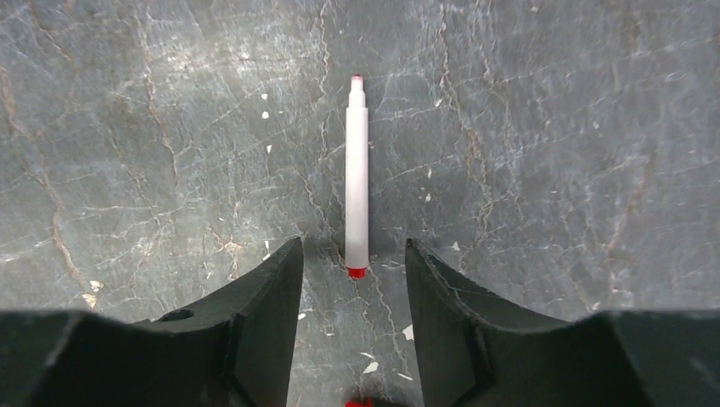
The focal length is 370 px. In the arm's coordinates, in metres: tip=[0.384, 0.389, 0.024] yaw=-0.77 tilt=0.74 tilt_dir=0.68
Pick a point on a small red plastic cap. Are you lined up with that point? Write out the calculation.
Small red plastic cap: at (356, 273)
Going straight down, the gripper lands at: (353, 242)
Error right in the picture ≈ 0.001 m
Error up in the picture ≈ -0.013 m
Picture right, in the arm's axes = (cos(yaw), sin(yaw)) = (cos(-0.77), sin(-0.77)) = (0.718, -0.696)
Picture up, in the arm's axes = (-sin(yaw), cos(yaw)) = (0.696, 0.718)
Move = error right × picture right + error up × picture up = 0.001 × (0.718, -0.696) + (-0.013) × (0.696, 0.718) = (-0.008, -0.010) m
New position = tip + move = (0.384, 0.389) + (-0.008, -0.010) = (0.376, 0.379) m
Length of the move = √((-0.008)² + (-0.010)²) = 0.013 m
Lined up (within 0.02 m)? 0.013 < 0.02, so yes
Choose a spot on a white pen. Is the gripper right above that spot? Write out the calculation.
White pen: at (356, 114)
Going straight down, the gripper lands at: (353, 242)
Error right in the picture ≈ 0.002 m
Error up in the picture ≈ 0.053 m
Picture right, in the arm's axes = (cos(yaw), sin(yaw)) = (cos(-0.77), sin(-0.77)) = (0.718, -0.696)
Picture up, in the arm's axes = (-sin(yaw), cos(yaw)) = (0.696, 0.718)
Move = error right × picture right + error up × picture up = 0.002 × (0.718, -0.696) + 0.053 × (0.696, 0.718) = (0.038, 0.037) m
New position = tip + move = (0.384, 0.389) + (0.038, 0.037) = (0.422, 0.426) m
Length of the move = √(0.038² + 0.037²) = 0.053 m
Lined up (within 0.02 m)? 0.053 ≥ 0.02, so no
